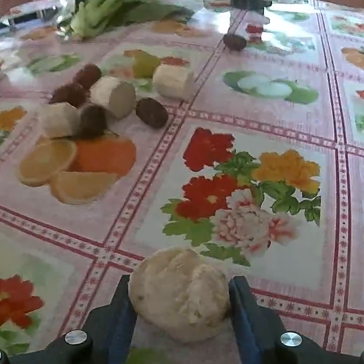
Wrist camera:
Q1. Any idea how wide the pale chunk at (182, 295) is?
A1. 3.8 cm

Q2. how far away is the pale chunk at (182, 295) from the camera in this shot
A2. 9.8 cm

